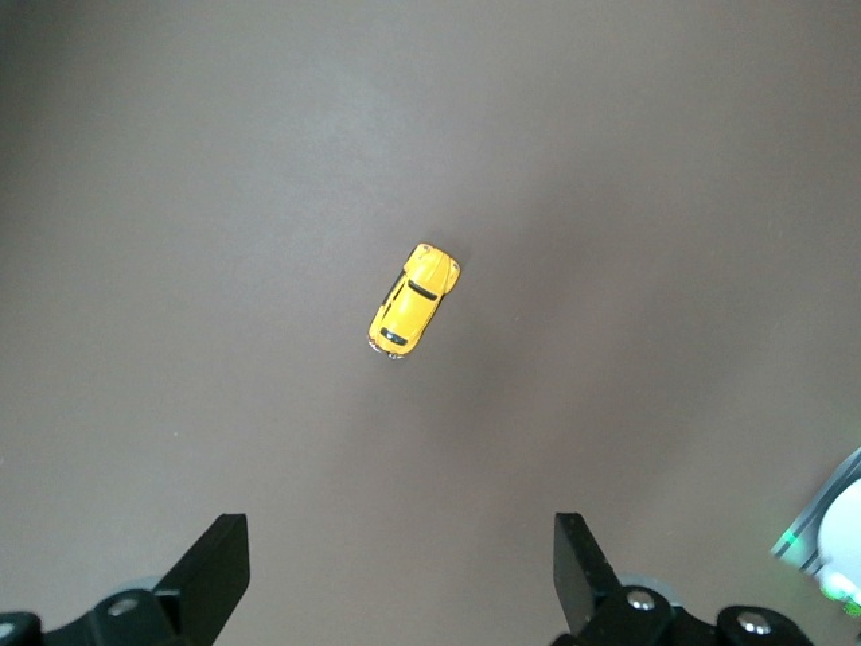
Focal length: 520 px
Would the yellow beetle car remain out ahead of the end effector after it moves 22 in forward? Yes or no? no
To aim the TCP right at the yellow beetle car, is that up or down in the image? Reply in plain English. To line up on the yellow beetle car, the camera view shows the gripper should go up.
